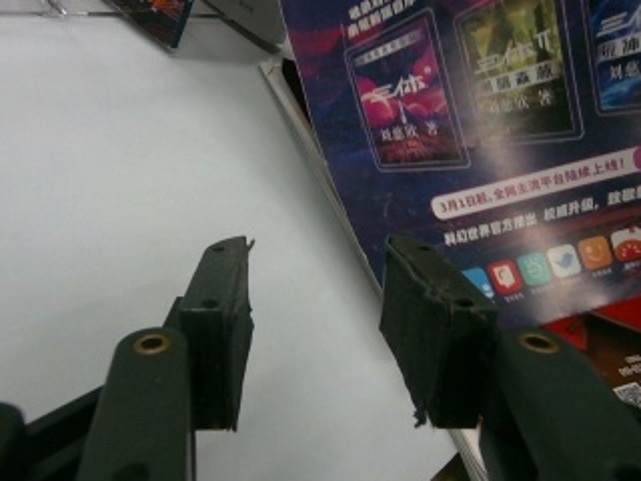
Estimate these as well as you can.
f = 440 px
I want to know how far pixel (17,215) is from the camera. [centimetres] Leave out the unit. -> 14.8
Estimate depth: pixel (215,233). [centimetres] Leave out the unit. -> 17.7
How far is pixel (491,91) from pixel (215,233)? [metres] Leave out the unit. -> 0.127
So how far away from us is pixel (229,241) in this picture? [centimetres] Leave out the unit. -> 10.1
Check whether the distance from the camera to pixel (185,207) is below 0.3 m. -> yep
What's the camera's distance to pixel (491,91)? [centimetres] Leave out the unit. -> 18.2
